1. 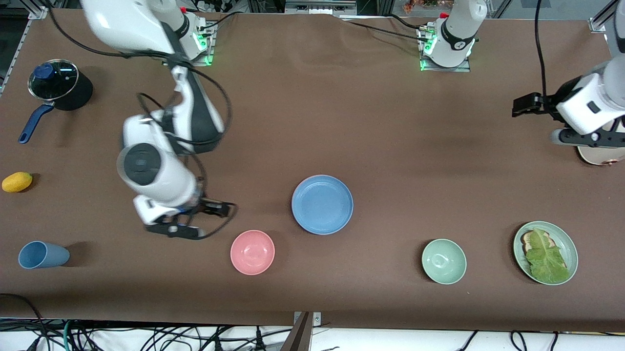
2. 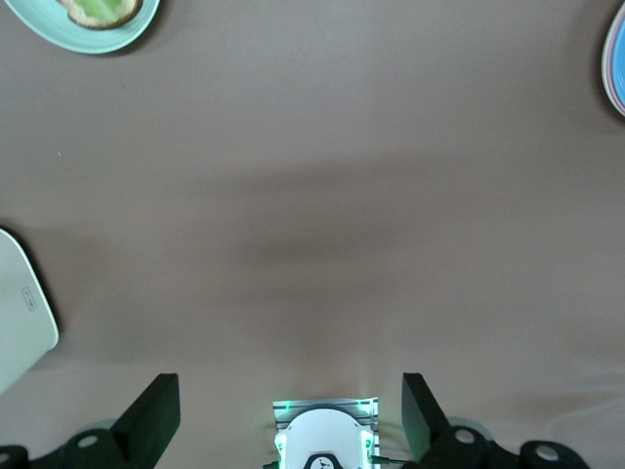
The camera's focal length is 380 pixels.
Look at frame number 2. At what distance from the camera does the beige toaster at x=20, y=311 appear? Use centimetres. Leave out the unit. 55.8
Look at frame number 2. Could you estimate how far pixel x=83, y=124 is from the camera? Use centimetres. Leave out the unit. 51.1
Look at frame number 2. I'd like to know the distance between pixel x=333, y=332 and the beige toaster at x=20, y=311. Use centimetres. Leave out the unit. 47.7
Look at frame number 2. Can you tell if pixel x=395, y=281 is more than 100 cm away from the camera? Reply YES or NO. NO.
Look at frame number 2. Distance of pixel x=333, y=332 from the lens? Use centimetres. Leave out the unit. 63.4
